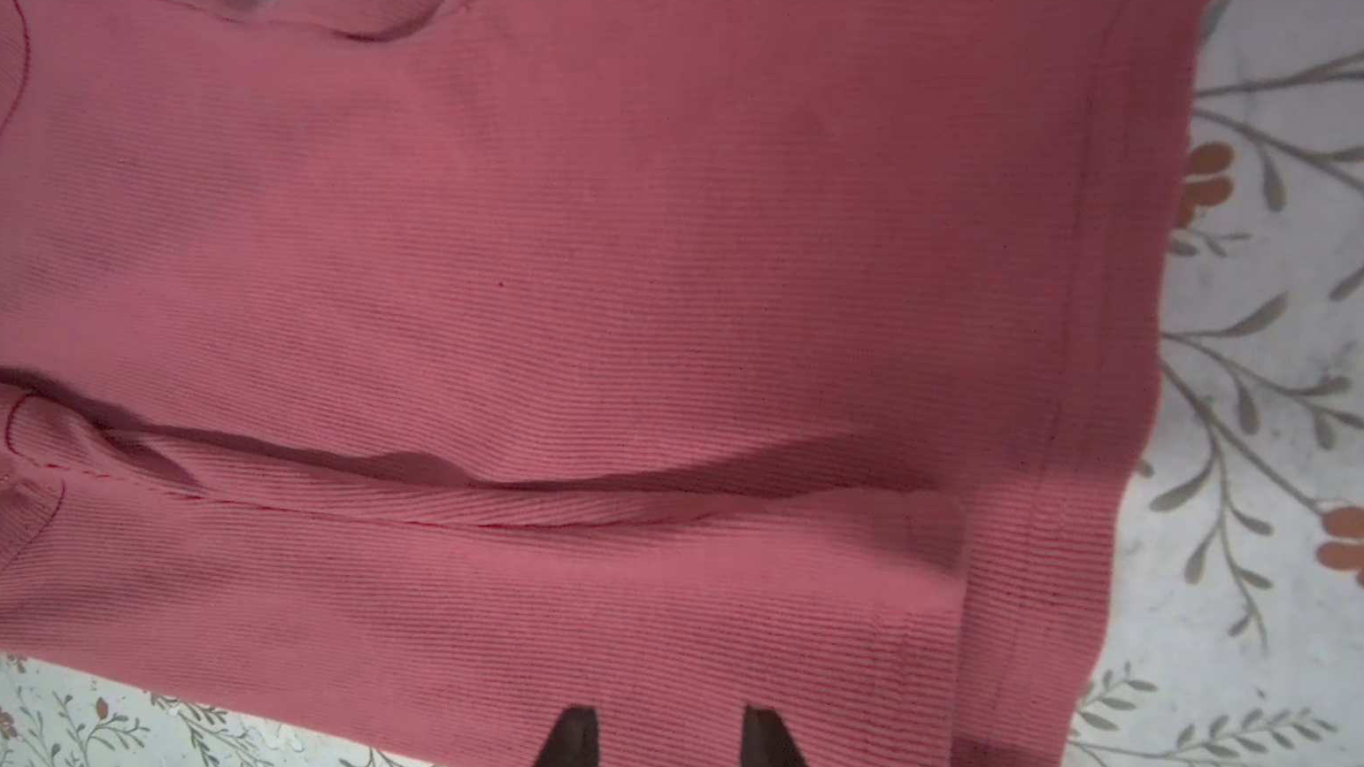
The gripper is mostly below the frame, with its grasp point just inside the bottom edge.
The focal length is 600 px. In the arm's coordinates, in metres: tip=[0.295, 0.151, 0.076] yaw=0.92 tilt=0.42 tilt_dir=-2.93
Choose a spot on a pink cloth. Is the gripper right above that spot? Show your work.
Pink cloth: pixel (561, 336)
Going straight down, the gripper lands at: (735, 582)
Gap right in the picture ≈ -0.045 m
Gap up in the picture ≈ 0.055 m
Picture right, in the arm's axes = (cos(yaw), sin(yaw)) = (cos(0.92), sin(0.92)) = (0.606, 0.796)
Picture up, in the arm's axes = (-sin(yaw), cos(yaw)) = (-0.796, 0.606)
Move = gap right × picture right + gap up × picture up = -0.045 × (0.606, 0.796) + 0.055 × (-0.796, 0.606) = (-0.071, -0.002) m
Target = tip + move = (0.295, 0.151) + (-0.071, -0.002) = (0.224, 0.149) m
Length of the move = √((-0.071)² + (-0.002)²) = 0.071 m
Lined up (within 0.02 m)? 0.071 ≥ 0.02, so no
